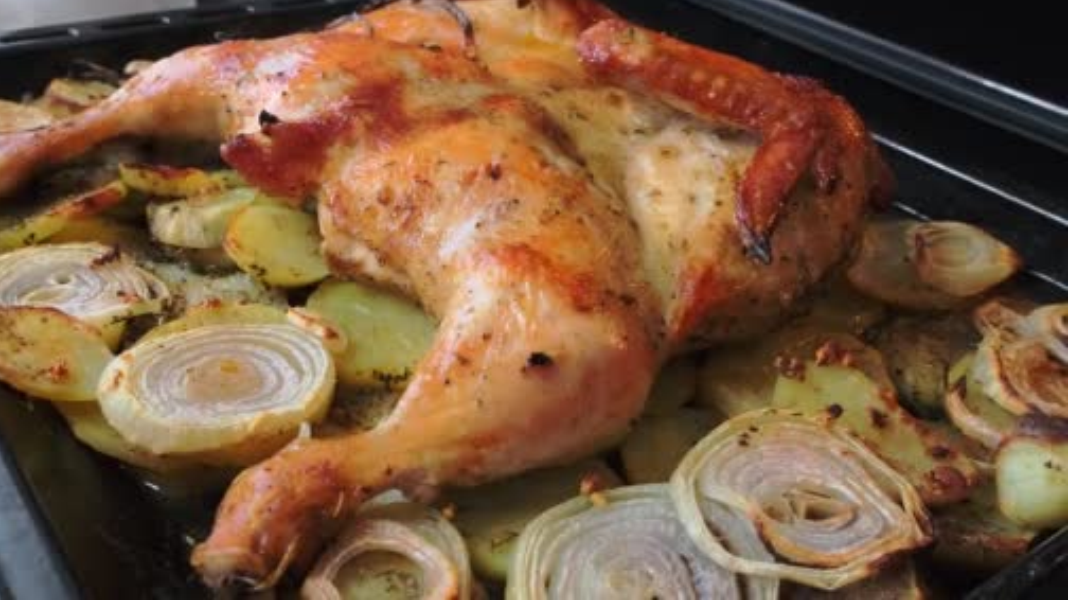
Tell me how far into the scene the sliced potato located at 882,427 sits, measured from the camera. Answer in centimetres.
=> 56.1 cm
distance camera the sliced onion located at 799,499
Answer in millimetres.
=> 518 mm
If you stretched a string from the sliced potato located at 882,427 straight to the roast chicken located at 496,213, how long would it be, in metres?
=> 0.141 m
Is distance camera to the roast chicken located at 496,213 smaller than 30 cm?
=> no
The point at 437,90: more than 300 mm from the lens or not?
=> yes
